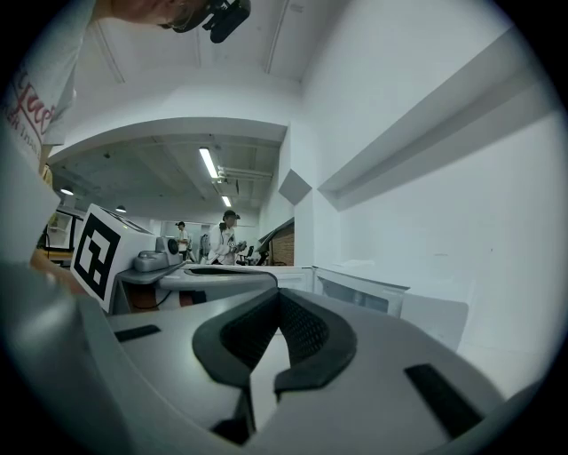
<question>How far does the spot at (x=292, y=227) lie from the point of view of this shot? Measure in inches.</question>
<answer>Somewhere near 82.1 inches.</answer>
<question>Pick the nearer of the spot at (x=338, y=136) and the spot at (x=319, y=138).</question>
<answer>That would be the spot at (x=338, y=136).</answer>
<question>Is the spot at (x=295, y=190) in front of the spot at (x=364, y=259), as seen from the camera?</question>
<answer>no</answer>
